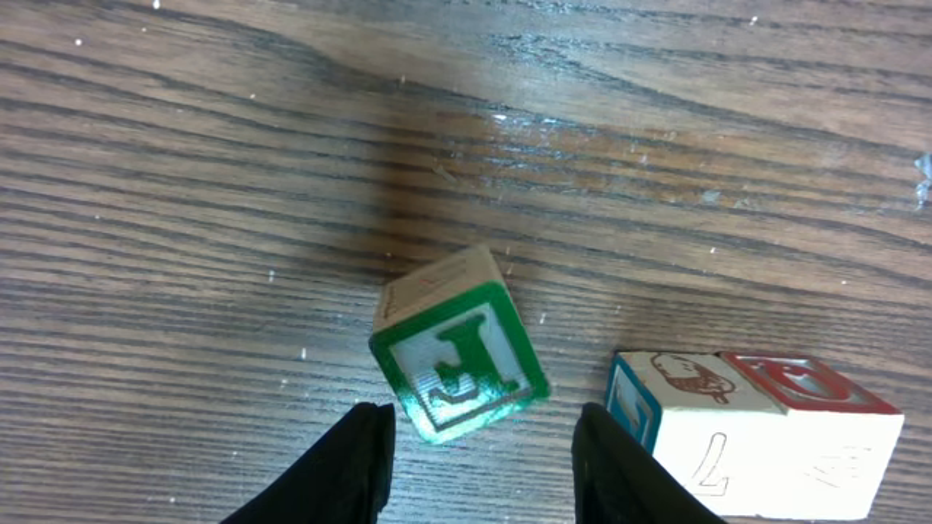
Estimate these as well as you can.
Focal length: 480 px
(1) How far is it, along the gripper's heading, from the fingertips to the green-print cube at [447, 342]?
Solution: 0.006 m
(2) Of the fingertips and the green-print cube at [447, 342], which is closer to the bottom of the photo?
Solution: the fingertips
